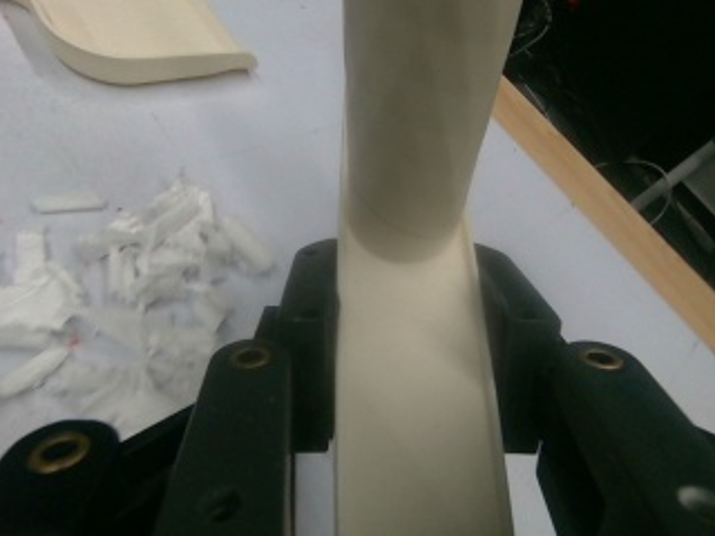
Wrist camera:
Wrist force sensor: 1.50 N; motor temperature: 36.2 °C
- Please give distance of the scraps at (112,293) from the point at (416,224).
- 141 mm
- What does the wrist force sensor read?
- The wrist force sensor reads 1.50 N.
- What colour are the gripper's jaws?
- Black
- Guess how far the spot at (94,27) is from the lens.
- 261 mm
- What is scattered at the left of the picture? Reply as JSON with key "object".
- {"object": "torn scraps"}
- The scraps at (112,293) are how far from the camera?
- 187 mm
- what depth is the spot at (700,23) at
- 1300 mm
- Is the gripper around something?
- Yes, it is.
